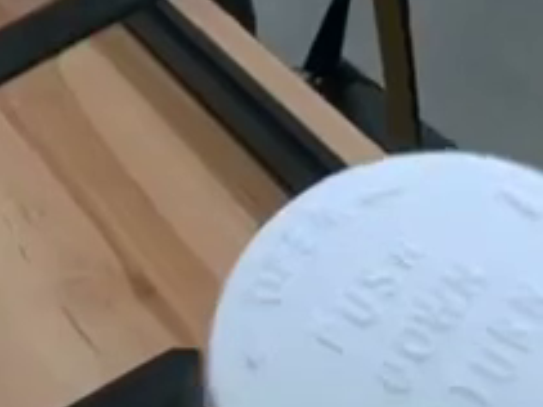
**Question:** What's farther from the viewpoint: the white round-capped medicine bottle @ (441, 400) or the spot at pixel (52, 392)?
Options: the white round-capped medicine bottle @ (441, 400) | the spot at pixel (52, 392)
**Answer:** the spot at pixel (52, 392)

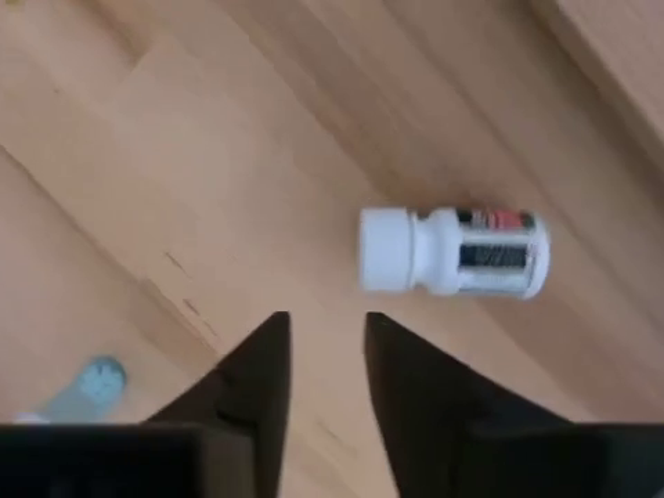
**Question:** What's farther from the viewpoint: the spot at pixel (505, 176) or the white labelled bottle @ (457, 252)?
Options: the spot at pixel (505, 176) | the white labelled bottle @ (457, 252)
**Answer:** the spot at pixel (505, 176)

